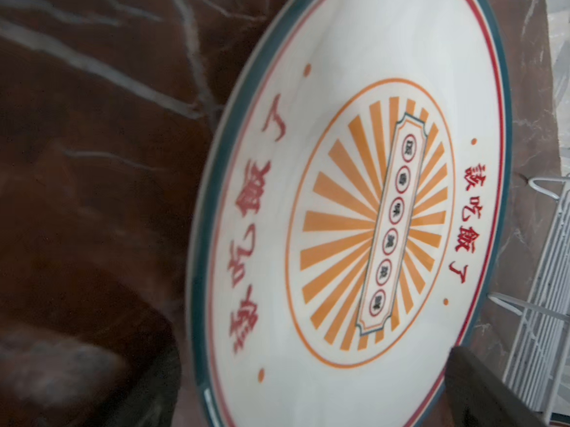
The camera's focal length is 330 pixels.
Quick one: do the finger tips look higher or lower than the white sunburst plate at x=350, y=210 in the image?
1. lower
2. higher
1. lower
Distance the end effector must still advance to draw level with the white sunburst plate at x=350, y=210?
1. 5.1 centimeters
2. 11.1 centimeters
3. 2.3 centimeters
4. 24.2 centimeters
1. 5.1 centimeters
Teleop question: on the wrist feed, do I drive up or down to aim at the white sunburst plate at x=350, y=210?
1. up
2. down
1. up
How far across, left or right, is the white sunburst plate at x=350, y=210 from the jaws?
Right 1.6 centimeters
